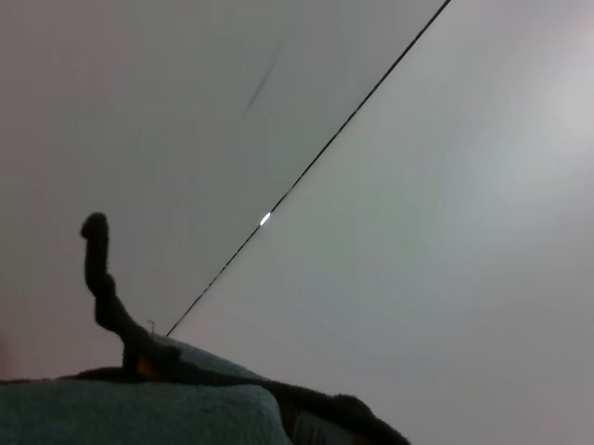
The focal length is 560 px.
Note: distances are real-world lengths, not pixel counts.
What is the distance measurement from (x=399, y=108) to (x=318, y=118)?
4.40 inches

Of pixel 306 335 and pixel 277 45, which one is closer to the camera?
pixel 277 45

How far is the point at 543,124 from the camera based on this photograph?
21.36 inches

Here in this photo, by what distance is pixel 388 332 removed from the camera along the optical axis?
515 millimetres

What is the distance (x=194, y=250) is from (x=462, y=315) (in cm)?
24.3

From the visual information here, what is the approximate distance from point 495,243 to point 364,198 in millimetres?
127

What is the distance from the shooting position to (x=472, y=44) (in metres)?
0.582

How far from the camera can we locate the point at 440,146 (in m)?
0.554

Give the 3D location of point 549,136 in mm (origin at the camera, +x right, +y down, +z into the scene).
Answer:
(244, -84, 538)

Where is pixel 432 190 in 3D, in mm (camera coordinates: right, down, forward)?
(136, -33, 542)

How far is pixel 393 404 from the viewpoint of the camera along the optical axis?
0.498m

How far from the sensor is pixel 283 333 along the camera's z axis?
1.744 ft

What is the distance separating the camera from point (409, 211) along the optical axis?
0.541 m

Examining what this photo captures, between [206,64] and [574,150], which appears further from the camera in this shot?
[574,150]

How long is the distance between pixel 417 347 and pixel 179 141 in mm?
289

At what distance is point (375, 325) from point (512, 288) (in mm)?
125

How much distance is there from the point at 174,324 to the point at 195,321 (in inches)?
0.89

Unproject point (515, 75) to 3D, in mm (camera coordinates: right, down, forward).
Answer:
(221, -148, 563)

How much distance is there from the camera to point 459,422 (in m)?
0.482

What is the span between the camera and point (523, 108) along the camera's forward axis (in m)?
0.550

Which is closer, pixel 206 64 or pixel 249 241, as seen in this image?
pixel 206 64
